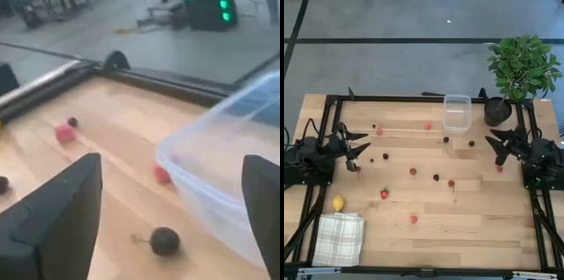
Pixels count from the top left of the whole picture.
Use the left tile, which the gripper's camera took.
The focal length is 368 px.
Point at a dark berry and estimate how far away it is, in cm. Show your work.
Position in the image: (166, 241)
Opposite edges: (149, 241), (180, 241)
Span in pixels = 180 - 149 = 31 px
True span ≈ 2.6 cm
Depth = focal length × true span / span in pixels = 368 × 2.6 / 31 = 30.9 cm
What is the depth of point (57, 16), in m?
4.291
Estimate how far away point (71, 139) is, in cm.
56.3
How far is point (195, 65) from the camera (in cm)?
284.0
